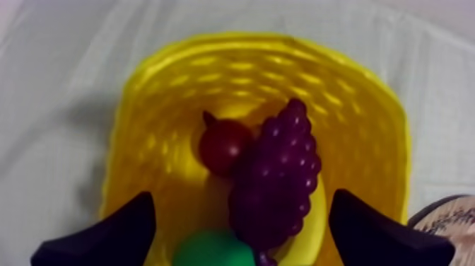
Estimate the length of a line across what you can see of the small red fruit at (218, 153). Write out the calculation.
Actual span ≈ 5.2 cm
Edges: (213, 173), (230, 119)
Span in pixels = √((230 − 213)² + (173 − 119)²) = 57 px
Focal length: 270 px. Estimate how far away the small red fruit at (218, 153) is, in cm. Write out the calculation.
Depth = focal length × actual span ÷ span in pixels = 270 × 5.2 ÷ 57 = 24.6 cm
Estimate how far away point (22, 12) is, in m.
0.315
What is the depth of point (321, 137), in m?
0.254
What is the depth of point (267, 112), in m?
0.259
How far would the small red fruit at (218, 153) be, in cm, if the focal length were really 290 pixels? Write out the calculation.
Depth = focal length × actual span ÷ span in pixels = 290 × 5.2 ÷ 57 = 26.5 cm
